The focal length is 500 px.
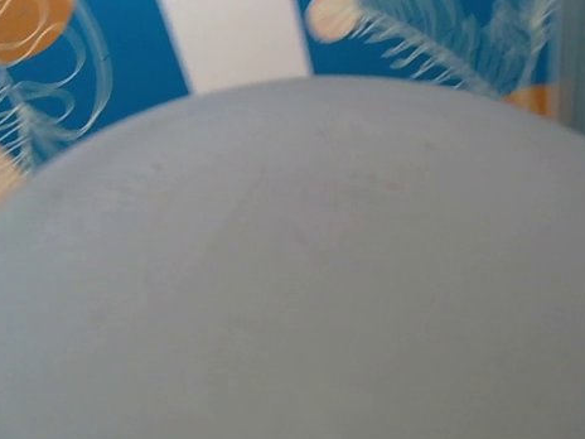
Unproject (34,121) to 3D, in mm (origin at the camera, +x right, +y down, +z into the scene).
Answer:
(-271, -102, 548)

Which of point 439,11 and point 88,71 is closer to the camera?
point 439,11

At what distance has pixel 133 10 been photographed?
494mm

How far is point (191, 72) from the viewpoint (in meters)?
0.521

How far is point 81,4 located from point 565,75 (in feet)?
1.599

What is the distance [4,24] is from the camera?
1.645ft

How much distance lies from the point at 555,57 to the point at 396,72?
0.549 feet

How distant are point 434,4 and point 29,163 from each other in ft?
1.514

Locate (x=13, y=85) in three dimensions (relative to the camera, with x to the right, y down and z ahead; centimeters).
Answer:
(-28.2, -13.5, 52.9)

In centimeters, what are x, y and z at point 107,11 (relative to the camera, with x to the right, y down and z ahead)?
(-17.5, -19.7, 49.5)

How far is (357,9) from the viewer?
490mm

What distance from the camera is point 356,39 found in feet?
1.654

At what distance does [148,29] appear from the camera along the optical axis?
502mm

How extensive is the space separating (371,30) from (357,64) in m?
0.035

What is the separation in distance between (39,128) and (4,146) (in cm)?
4.8

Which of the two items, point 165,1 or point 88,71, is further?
point 88,71

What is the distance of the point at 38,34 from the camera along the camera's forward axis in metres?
0.505

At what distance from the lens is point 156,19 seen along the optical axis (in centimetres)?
49.7

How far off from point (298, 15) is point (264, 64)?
0.191 feet

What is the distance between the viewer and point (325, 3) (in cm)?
48.7
